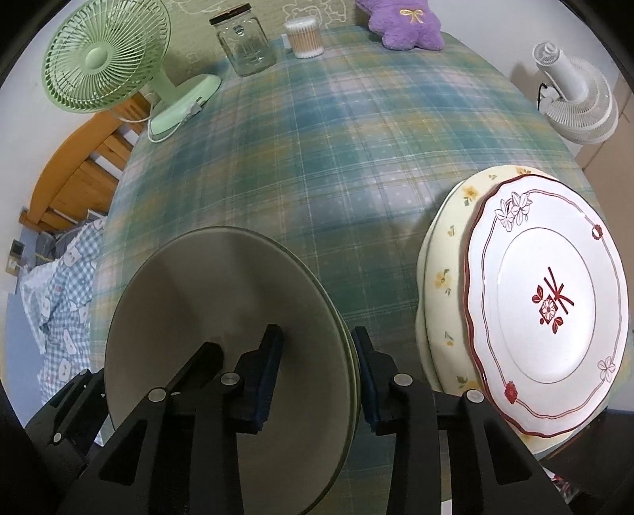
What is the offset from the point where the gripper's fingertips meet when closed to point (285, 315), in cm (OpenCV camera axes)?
(-1.4, -1.8, -2.8)

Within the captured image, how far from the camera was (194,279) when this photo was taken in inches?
4.34

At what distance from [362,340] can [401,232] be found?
0.11 meters

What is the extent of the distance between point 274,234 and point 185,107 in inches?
12.82

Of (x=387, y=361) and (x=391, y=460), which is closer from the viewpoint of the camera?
(x=387, y=361)

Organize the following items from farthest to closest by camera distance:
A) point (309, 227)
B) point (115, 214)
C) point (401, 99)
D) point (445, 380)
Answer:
point (115, 214) → point (401, 99) → point (309, 227) → point (445, 380)

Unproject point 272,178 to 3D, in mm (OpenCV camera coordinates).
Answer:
(-41, -90, 219)

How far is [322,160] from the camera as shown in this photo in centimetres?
21.3

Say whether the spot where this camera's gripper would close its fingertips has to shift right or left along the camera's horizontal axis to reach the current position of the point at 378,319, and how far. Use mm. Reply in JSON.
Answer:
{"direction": "right", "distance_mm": 42}

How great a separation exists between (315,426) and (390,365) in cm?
4.0

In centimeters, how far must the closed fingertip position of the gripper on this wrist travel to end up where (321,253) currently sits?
7.6

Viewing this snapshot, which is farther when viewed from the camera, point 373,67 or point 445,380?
point 373,67

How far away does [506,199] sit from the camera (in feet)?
0.38

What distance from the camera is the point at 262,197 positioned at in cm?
21.5

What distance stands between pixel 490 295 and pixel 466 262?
0.081ft

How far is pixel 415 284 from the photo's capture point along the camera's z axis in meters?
0.16

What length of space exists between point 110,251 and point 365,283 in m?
0.34

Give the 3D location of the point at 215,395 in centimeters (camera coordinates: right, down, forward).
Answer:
(-3.1, 3.9, 6.6)

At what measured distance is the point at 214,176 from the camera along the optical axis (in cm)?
24.1

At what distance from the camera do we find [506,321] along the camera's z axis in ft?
0.38

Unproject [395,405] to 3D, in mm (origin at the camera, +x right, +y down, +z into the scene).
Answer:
(25, 41, 65)

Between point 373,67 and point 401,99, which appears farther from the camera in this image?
point 373,67

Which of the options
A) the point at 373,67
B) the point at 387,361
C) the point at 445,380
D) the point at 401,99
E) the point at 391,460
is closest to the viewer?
the point at 387,361

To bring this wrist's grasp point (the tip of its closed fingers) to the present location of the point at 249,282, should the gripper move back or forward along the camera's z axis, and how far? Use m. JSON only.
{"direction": "back", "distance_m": 0.023}

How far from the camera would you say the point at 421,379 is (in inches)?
5.65

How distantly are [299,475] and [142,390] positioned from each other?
93 millimetres

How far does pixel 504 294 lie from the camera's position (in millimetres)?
121
